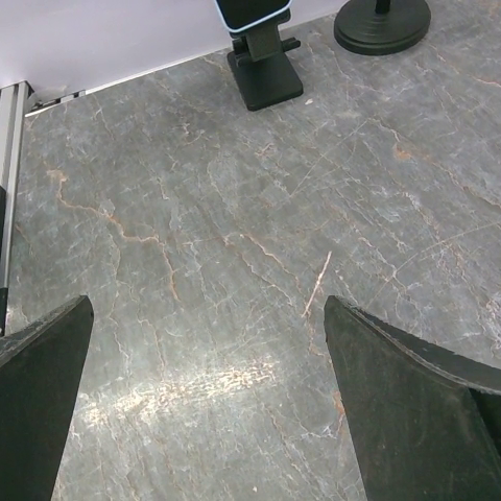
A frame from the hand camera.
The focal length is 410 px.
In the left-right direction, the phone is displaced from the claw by 0.033 metres right.
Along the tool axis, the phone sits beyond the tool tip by 0.366 metres.
